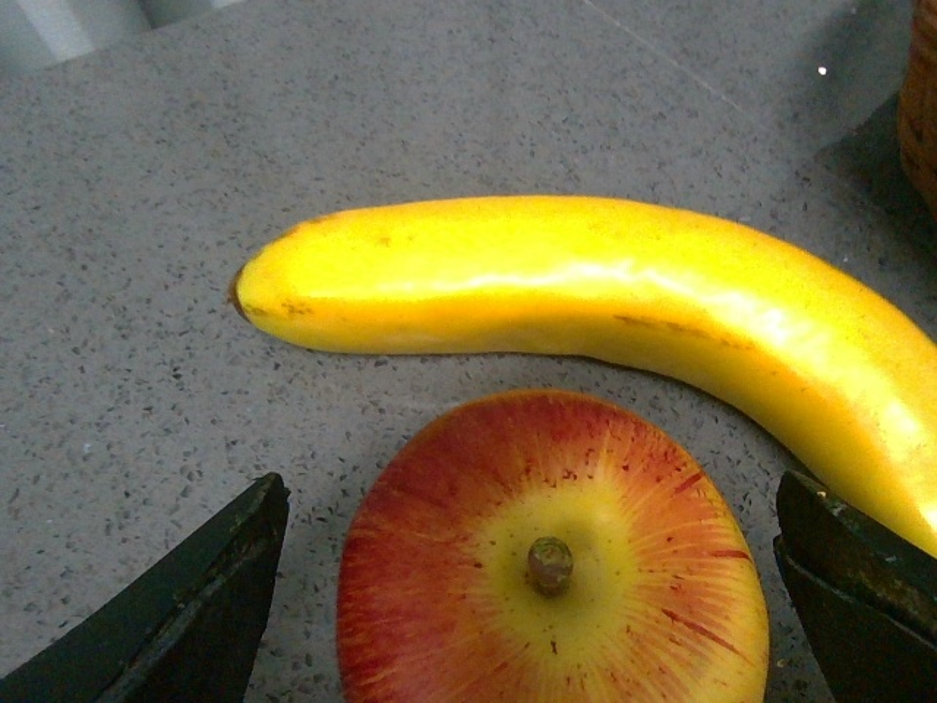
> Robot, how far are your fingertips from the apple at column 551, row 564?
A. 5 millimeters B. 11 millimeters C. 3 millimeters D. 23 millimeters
D
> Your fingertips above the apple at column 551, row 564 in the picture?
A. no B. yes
B
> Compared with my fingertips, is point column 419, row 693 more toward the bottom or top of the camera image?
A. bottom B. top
A
